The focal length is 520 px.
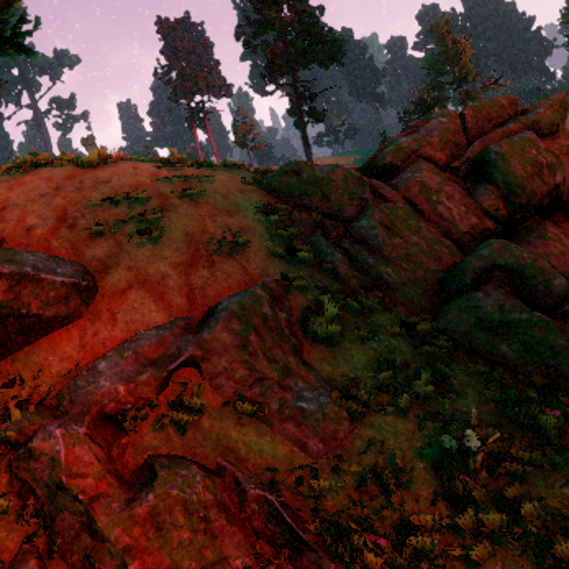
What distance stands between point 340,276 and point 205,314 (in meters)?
2.80

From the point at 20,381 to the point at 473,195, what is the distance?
9.77m

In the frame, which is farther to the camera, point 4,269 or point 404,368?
point 404,368

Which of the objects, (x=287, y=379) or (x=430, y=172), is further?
(x=430, y=172)

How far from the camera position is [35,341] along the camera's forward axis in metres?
7.25

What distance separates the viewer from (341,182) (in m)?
11.1

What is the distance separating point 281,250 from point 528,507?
198 inches

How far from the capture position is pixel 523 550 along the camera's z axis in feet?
21.7

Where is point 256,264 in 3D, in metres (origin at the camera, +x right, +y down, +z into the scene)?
(-0.52, -0.39, 9.18)

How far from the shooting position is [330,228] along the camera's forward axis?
10872 mm

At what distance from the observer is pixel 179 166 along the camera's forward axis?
37.6 feet

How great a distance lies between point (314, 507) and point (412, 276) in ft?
16.0

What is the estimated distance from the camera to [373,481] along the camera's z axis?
706 centimetres

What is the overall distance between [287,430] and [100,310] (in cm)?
315

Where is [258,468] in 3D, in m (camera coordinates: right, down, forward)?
(-0.37, 2.19, 6.85)

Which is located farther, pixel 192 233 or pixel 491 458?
pixel 192 233

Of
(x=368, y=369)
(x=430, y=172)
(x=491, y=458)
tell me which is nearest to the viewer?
(x=491, y=458)

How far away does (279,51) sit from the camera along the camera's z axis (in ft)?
130

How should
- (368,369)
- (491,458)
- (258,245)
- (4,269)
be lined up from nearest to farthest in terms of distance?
(4,269) < (491,458) < (368,369) < (258,245)

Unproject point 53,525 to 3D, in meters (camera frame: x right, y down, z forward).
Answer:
(-2.57, 2.61, 5.97)

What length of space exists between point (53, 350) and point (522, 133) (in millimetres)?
11240

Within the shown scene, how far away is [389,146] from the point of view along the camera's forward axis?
12.7 m

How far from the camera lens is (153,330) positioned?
7.61m
